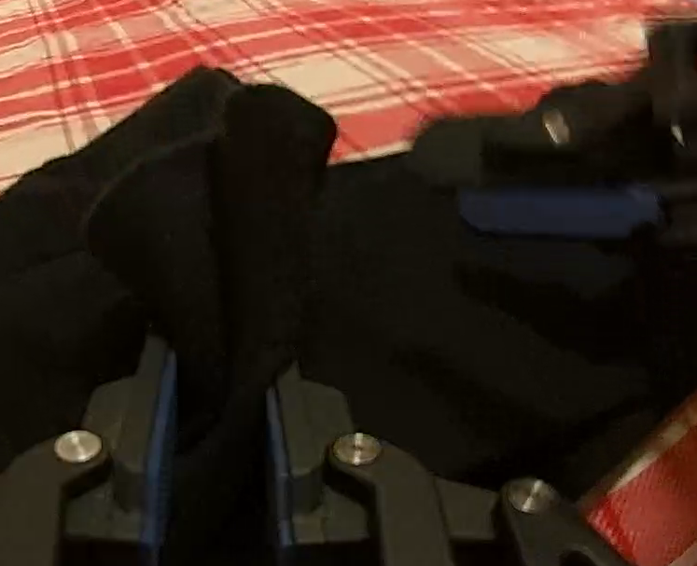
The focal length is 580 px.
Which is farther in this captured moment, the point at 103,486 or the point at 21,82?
the point at 21,82

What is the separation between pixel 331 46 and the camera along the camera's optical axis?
0.312 m

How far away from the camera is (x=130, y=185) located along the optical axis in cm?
10.9

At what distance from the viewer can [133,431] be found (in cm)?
8.2

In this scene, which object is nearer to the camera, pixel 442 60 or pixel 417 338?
pixel 417 338

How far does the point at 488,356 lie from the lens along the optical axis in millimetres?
155

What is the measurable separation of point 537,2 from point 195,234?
429 millimetres

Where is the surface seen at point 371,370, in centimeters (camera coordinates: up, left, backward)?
(-2.2, -0.6, -14.6)

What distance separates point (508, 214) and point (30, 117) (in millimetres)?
232

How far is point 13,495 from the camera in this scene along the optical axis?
6.2 centimetres

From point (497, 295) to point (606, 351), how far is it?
38 millimetres

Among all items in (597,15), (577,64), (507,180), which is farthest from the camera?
(597,15)

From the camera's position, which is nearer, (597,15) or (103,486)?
(103,486)

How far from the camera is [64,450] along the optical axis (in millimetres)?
73

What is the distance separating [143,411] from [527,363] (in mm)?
107

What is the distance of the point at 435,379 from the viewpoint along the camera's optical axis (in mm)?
149

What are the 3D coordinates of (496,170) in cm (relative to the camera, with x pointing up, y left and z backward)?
(3.5, -4.9, -17.9)

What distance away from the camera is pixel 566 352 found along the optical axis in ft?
0.516

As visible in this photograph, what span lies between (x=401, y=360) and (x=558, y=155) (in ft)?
0.256

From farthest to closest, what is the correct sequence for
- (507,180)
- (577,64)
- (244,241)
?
(577,64)
(507,180)
(244,241)

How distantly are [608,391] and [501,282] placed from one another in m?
0.048

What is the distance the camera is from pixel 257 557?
0.105m

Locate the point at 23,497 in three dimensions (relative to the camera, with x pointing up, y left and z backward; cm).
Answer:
(-3.0, 4.0, -6.2)
